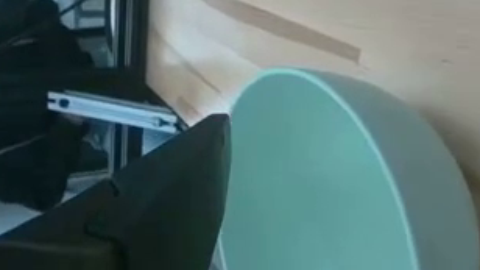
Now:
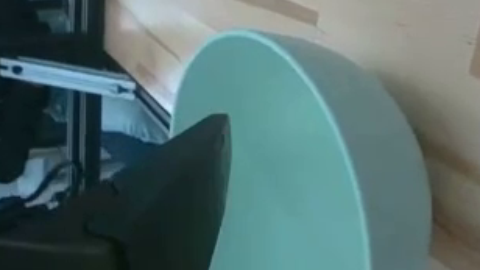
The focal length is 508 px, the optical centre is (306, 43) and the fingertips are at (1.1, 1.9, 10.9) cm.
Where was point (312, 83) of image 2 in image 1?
[358, 118]
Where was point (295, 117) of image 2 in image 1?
[341, 151]
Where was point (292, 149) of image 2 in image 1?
[337, 185]
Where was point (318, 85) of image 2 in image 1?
[364, 120]
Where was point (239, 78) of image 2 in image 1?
[285, 115]
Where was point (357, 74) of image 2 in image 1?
[404, 111]
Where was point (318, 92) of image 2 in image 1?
[364, 127]
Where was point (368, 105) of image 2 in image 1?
[416, 142]
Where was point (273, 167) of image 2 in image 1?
[318, 203]
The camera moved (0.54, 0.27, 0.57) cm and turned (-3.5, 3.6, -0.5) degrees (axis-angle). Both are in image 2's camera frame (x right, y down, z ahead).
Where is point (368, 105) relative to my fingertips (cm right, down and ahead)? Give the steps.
Same point in image 1: (416, 142)
Lens distortion: small
Without the rotation = (416, 142) rotated by (3.5, -3.6, 0.5) degrees = (381, 110)
Parallax in x = 381 − 368 = 13 px
Pixels from centre = 381 − 306 = 75 px
Depth = (focal length × move right − pixels from centre × move ahead) / parallax = (508 × 0.54 − 75 × 0.57) / 13 = (274.32 − 42.75) / 13 = 231.57 / 13 = 17.8 cm
Right of the camera = (x − centre x) × depth / focal length = (368 − 306) × 17.8 / 508 = 2.2 cm
Down from the camera = (y − centre y) × depth / focal length = (105 − 43) × 17.8 / 508 = 2.2 cm
From the fingertips = (right, down, depth) − fingertips = (2.2, 2.2, 17.8) − (1.1, 1.9, 10.9) = (1.1, 0.3, 6.9) cm
Between the fingers? no
